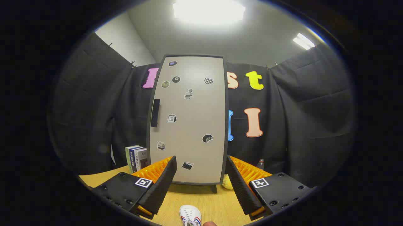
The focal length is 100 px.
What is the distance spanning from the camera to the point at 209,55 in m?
0.49

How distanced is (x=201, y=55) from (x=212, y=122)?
0.42 meters

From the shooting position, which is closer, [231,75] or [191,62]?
[191,62]

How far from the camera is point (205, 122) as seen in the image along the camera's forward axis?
0.44m

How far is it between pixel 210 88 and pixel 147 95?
0.81m

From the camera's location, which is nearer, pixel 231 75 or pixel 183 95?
pixel 183 95

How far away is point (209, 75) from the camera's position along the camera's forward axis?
0.47 m

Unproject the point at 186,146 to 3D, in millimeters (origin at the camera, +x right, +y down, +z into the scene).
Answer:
(-76, 145, 424)

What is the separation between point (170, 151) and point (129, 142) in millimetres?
746

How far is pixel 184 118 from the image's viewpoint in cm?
43.8

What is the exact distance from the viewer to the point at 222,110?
448 millimetres

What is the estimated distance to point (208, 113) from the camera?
0.45 meters

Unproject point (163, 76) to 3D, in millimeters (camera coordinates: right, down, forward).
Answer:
(-207, -237, 455)

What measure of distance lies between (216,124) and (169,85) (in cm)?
30.0

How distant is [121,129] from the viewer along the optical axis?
32.47 inches

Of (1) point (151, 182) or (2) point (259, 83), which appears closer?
(1) point (151, 182)

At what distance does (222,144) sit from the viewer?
0.43 metres
